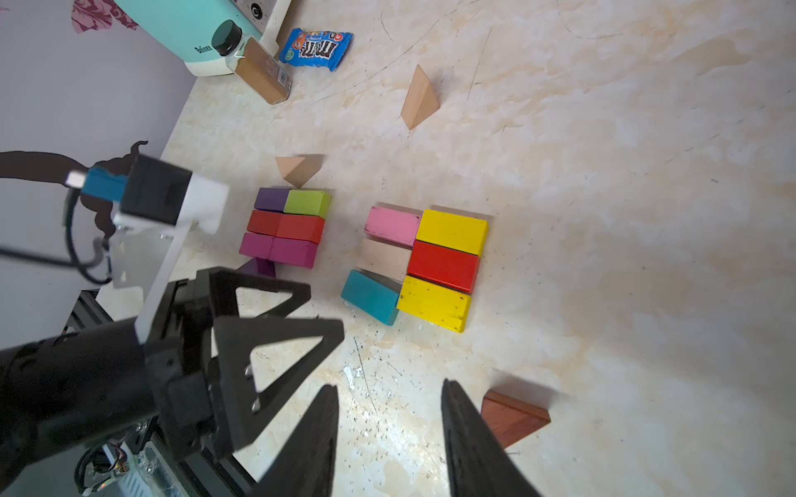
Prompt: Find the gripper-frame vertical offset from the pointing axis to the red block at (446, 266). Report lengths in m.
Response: 0.046 metres down

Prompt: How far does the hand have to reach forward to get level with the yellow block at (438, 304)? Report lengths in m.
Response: 0.134 metres

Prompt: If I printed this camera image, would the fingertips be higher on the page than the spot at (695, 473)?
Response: yes

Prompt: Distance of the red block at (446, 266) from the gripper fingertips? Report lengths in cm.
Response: 16.8 centimetres

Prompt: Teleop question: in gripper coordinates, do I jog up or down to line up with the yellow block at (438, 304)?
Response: down

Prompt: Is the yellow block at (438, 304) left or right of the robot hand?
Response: right

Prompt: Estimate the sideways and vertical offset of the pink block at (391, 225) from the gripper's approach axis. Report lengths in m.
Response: 0.001 metres to the right / 0.029 metres down

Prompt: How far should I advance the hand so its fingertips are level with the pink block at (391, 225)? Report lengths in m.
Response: 0.202 metres

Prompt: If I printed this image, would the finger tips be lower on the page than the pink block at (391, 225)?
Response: yes

